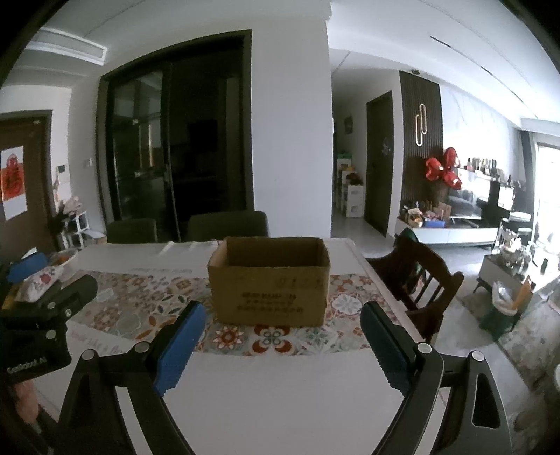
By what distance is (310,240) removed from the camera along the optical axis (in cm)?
51.0

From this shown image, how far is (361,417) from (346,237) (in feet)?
9.37

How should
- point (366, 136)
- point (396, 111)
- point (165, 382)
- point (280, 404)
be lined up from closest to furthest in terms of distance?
1. point (165, 382)
2. point (280, 404)
3. point (396, 111)
4. point (366, 136)

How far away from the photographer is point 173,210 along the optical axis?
1.73 meters

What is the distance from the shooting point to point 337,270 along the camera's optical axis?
66.0 cm

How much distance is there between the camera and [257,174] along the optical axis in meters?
1.53

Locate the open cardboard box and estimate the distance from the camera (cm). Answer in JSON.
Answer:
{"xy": [270, 280], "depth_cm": 38.8}

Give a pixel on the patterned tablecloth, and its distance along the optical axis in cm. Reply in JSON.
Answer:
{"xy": [147, 308], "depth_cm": 47.3}

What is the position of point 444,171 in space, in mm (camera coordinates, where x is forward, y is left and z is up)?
(2037, -2009, 866)

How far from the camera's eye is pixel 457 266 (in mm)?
1897

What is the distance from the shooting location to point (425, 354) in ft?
0.21

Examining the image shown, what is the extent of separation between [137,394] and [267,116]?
1624mm

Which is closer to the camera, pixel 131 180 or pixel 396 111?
pixel 131 180

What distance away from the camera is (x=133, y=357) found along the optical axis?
0.208 feet

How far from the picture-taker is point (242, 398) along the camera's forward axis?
0.28m

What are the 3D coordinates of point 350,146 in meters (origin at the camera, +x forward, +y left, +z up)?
(3.920, -1.353, 1.918)

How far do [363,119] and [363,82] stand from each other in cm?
81.0

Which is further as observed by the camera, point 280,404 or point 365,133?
point 365,133

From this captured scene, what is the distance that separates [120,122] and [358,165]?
3783 mm
